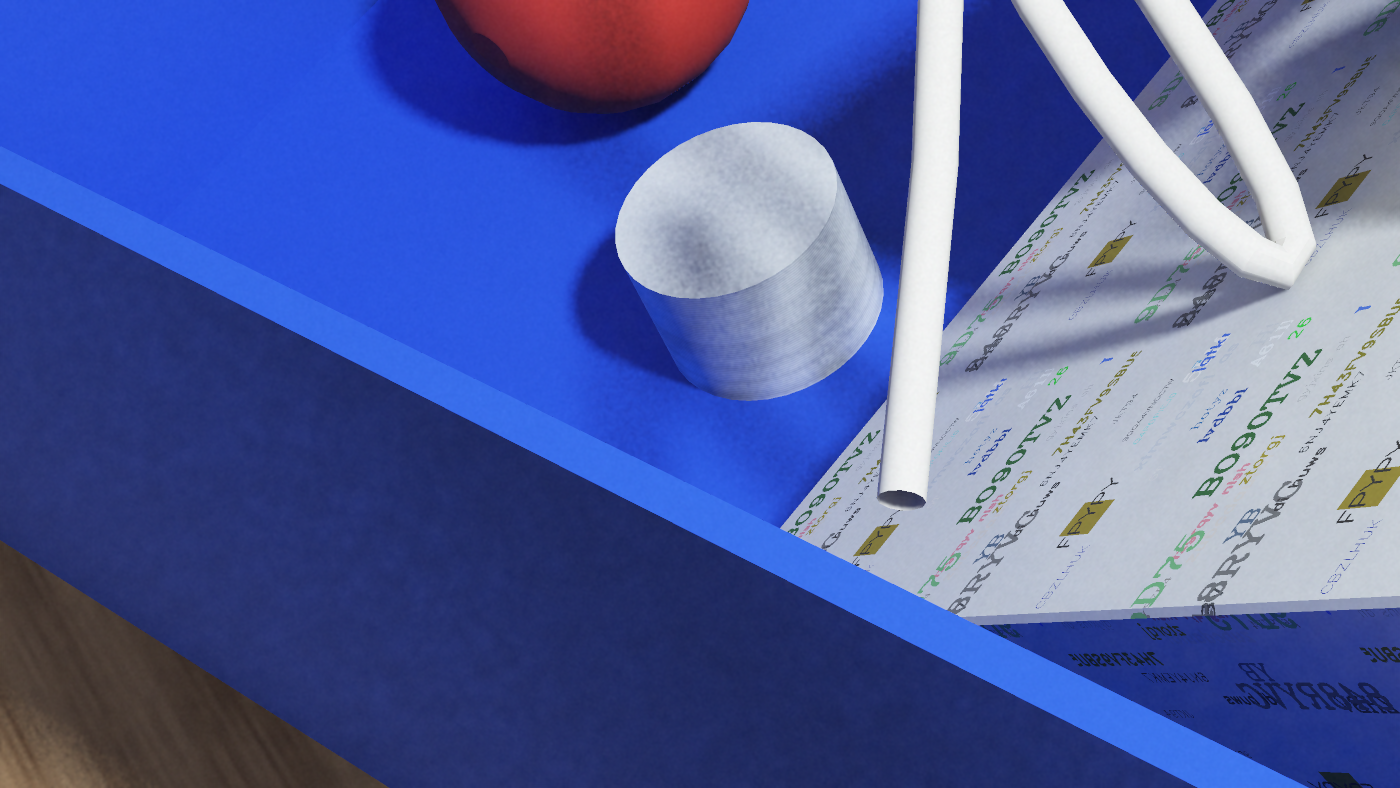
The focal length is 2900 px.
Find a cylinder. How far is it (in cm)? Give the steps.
Pixel: (750, 260)
Endpoints: (690, 139), (812, 383)
Apparent span = √((812 - 690)² + (383 - 139)²) = 273 px
Real span ≈ 5.0 cm
Depth = focal length × real span / apparent span = 2900 × 5.0 / 273 = 53.1 cm
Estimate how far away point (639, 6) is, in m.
0.54
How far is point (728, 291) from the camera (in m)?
0.50
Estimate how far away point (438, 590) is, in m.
0.37
